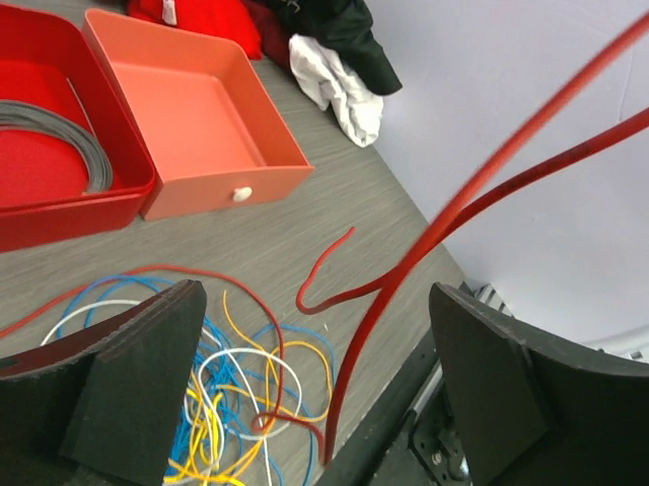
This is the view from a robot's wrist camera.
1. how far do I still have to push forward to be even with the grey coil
20.9 cm
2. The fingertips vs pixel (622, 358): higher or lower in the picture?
Higher
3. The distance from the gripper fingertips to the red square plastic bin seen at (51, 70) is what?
38.3 cm
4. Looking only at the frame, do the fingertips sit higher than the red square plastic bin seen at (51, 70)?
No
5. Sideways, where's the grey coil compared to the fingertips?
Left by 24.6 cm
